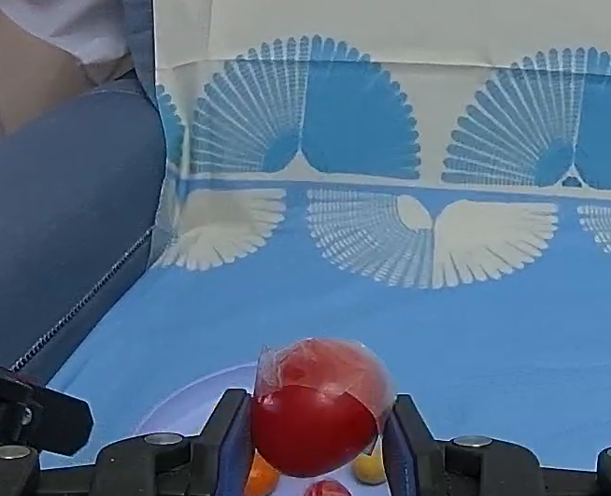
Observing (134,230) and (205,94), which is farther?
(205,94)

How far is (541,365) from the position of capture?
528 mm

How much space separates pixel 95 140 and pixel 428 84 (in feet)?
1.198

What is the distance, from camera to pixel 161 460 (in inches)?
3.93

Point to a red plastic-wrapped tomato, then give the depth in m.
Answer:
[318, 409], 0.128 m

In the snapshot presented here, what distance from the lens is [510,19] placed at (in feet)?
2.292

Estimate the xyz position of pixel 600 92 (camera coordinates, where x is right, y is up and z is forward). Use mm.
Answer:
(317, 167, 694)

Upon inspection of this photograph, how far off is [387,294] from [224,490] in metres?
0.554

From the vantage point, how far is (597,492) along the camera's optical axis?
0.088m

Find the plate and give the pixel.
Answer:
[191, 401]

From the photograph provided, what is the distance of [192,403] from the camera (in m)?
0.514

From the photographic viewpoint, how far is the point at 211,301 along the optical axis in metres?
0.674

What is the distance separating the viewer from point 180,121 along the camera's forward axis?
80.4cm

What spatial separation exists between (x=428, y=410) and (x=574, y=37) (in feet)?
1.432

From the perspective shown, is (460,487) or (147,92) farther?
(147,92)

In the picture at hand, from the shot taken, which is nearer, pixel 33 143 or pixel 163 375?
pixel 163 375

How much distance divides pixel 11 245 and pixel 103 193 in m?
0.146

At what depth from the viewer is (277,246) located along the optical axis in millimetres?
756

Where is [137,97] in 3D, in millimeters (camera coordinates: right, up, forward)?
(-205, 184, 825)
